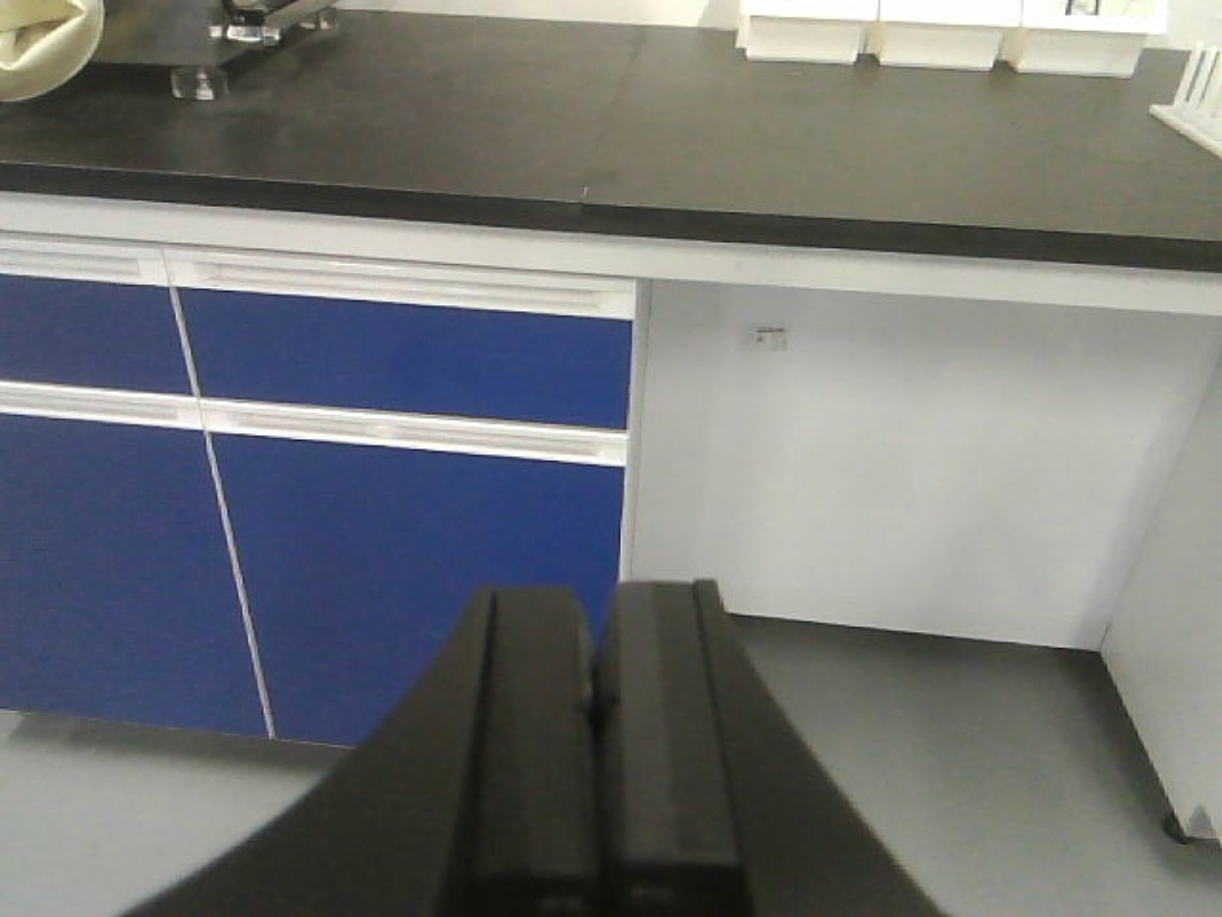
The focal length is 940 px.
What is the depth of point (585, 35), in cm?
122.6
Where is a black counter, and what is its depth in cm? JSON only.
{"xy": [573, 134], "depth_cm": 85.1}
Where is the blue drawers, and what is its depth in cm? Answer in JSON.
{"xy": [401, 365], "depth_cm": 81.7}
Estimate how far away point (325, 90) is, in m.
0.95
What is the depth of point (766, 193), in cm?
73.3
